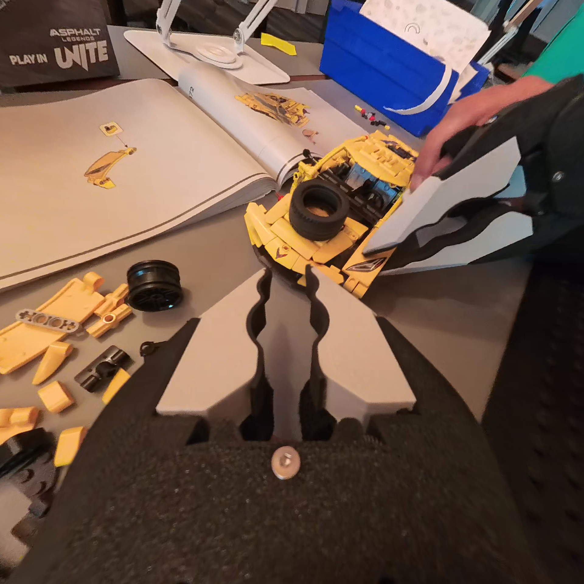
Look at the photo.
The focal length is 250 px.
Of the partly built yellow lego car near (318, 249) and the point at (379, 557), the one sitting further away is the partly built yellow lego car near (318, 249).
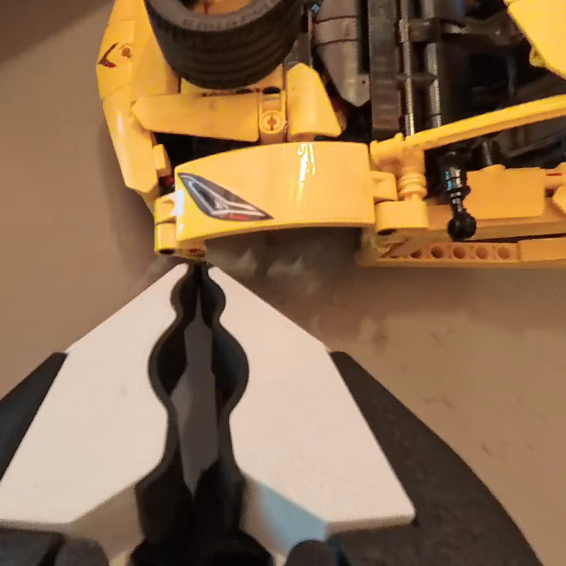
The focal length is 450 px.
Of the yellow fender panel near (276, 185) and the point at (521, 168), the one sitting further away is the point at (521, 168).
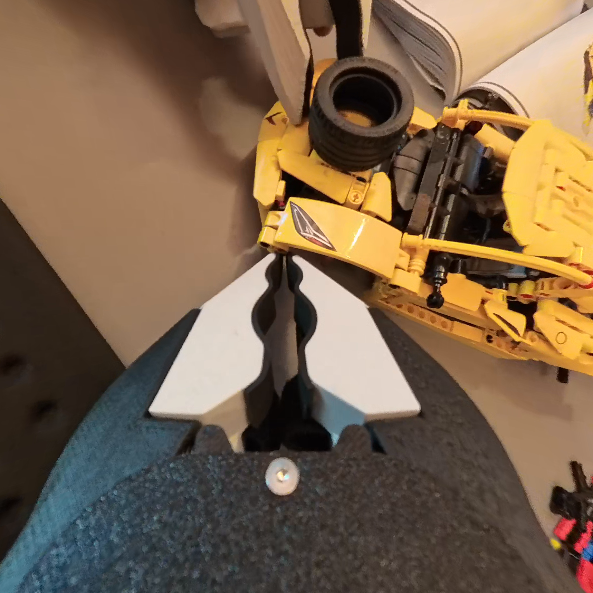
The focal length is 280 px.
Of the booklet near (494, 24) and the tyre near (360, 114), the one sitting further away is the booklet.
